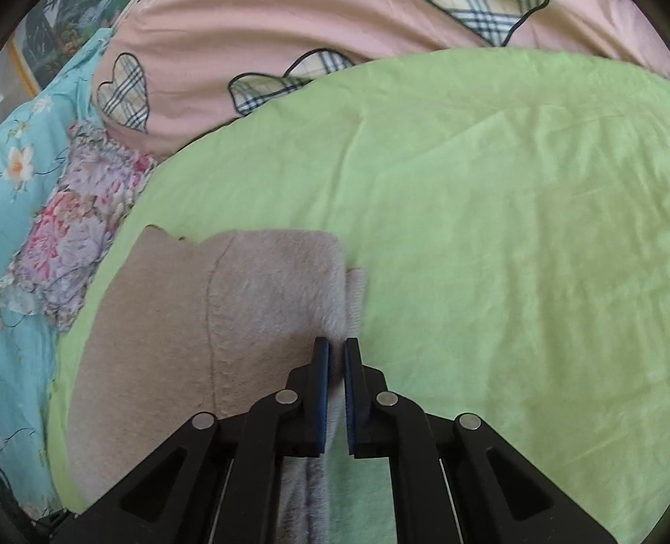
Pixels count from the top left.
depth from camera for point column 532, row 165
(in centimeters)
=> Approx. 14.6 cm.
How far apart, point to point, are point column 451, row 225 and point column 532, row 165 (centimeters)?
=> Approx. 8.8 cm.
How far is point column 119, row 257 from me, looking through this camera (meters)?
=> Approx. 0.345 m.
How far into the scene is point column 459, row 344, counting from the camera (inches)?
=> Approx. 4.8 in.
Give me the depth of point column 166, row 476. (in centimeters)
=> Approx. 4.7 cm.
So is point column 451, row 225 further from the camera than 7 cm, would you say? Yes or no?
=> Yes.
